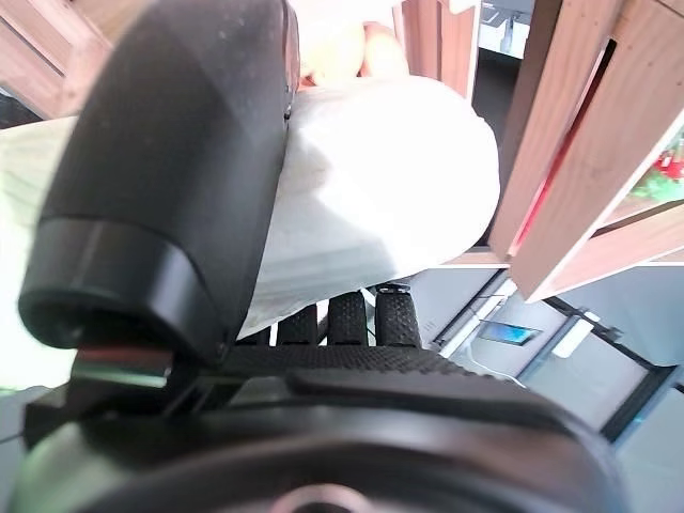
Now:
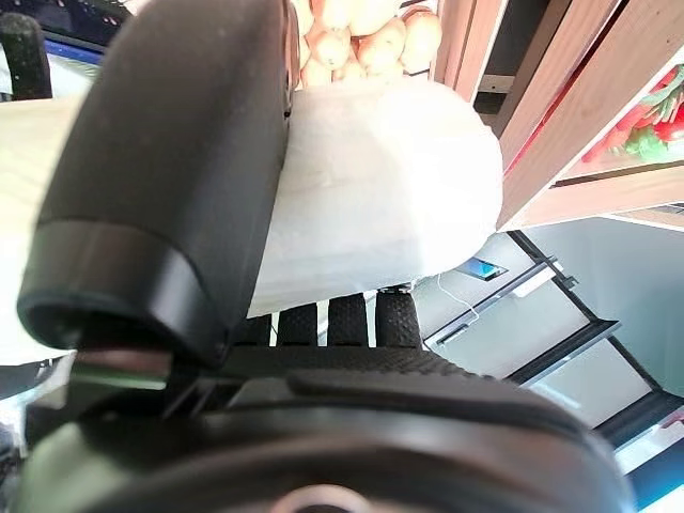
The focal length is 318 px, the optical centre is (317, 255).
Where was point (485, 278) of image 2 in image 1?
[520, 343]
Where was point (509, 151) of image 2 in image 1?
[514, 219]
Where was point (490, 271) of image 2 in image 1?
[522, 335]
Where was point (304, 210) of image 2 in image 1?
moved
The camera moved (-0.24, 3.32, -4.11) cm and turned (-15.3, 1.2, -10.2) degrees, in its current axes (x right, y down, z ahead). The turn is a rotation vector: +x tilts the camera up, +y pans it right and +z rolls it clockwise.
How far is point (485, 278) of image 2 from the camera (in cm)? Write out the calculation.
Same point in image 1: (520, 343)
Lens distortion: small
Corrected for the turn = (520, 343) rotated by (15.3, -1.2, 10.2) degrees = (491, 287)
Disparity in y = 287 - 278 = 9 px, too small to triangulate
Depth by eye ~ 139.4 cm
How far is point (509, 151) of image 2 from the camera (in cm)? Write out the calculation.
Same point in image 1: (514, 219)
Lens distortion: small
Corrected for the turn = (514, 219) rotated by (15.3, -1.2, 10.2) degrees = (526, 167)
Disparity in x = 526 - 509 = 17 px
Pixels from centre = 526 - 317 = 209 px
Depth = (focal length * move right - pixels from centre * move ahead) / disparity = (318 * (-0.24) - 209 * (-4.11)) / 17 = (-76.32 - (-858.99)) / 17 = 782.67 / 17 = 46.0 cm
